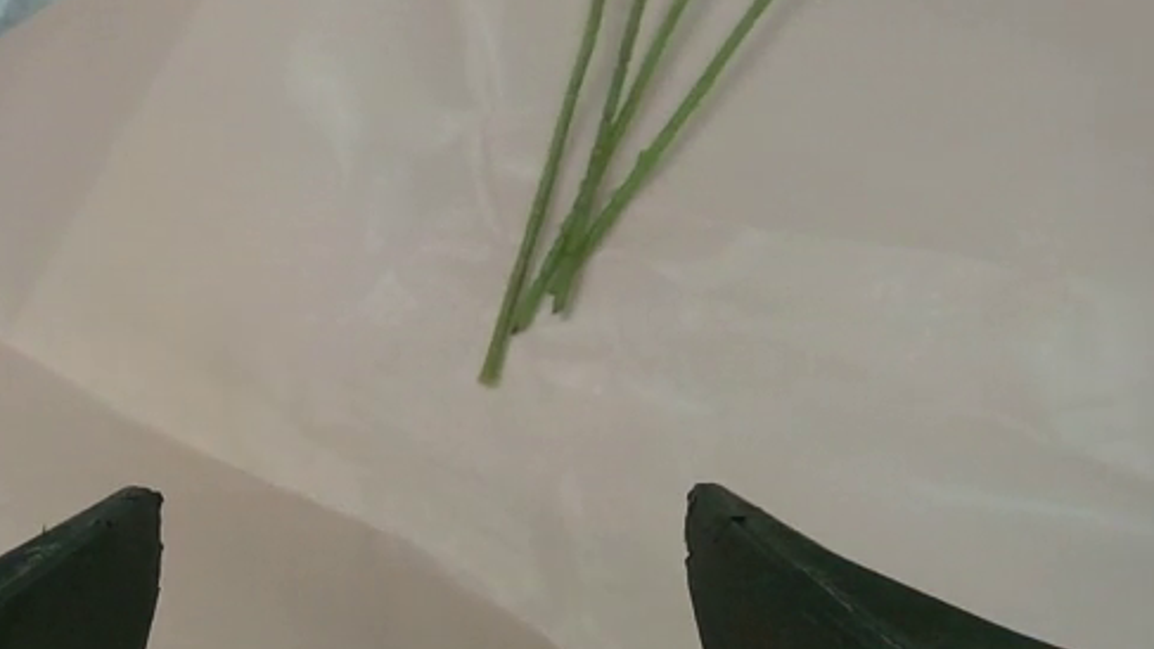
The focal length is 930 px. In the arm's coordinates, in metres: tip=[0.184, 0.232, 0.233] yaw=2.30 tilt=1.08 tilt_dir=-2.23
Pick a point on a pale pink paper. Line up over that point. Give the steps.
Pale pink paper: at (901, 309)
Where the gripper would land: (629, 528)
Error right in the image ≈ 0.100 m
Error up in the image ≈ 0.073 m
Image right, in the arm's axes = (cos(yaw), sin(yaw)) = (cos(2.30), sin(2.30)) = (-0.666, 0.746)
Image up, in the arm's axes = (-sin(yaw), cos(yaw)) = (-0.746, -0.666)
Move = error right * image right + error up * image up = 0.100 * (-0.666, 0.746) + 0.073 * (-0.746, -0.666) = (-0.121, 0.026) m
Goal = tip + move = (0.184, 0.232) + (-0.121, 0.026) = (0.063, 0.258) m
Length of the move = sqrt((-0.121)^2 + 0.026^2) = 0.124 m
Lined up already (within 0.02 m)? 0.124 >= 0.02, so no
